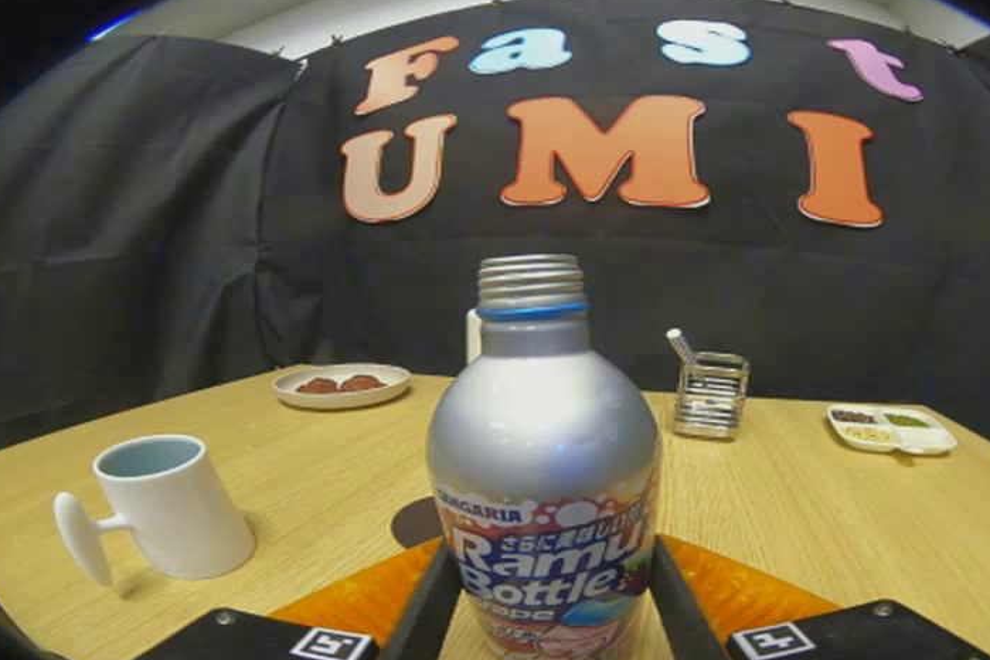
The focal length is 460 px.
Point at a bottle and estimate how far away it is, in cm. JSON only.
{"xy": [543, 479], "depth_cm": 10.4}
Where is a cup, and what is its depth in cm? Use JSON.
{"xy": [170, 507], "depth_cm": 18.8}
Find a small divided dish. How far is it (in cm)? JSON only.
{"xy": [891, 425], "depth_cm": 48.7}
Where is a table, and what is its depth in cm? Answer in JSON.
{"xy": [895, 520], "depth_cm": 28.0}
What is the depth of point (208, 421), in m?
0.503
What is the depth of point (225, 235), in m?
0.816
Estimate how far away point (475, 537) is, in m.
0.116
